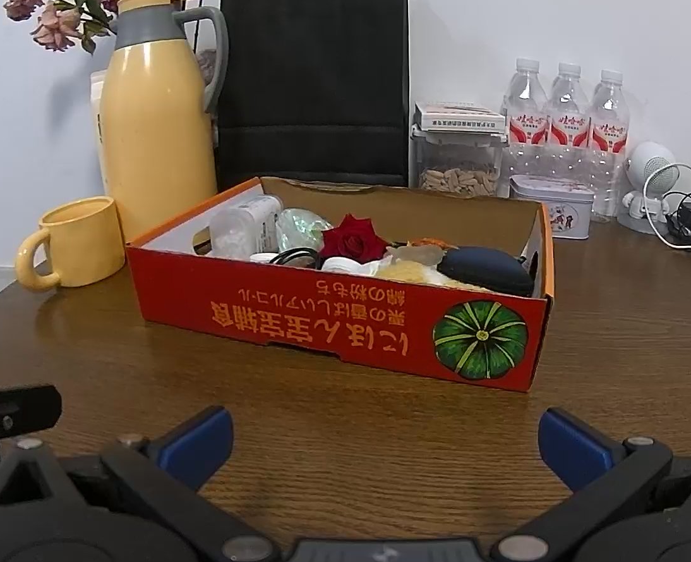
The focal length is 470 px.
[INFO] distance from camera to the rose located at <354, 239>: 16.0 inches
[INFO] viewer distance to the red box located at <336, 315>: 12.1 inches
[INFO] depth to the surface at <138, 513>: 2.8 inches
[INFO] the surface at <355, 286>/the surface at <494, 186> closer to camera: the surface at <355, 286>
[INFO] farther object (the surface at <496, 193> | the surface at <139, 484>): the surface at <496, 193>
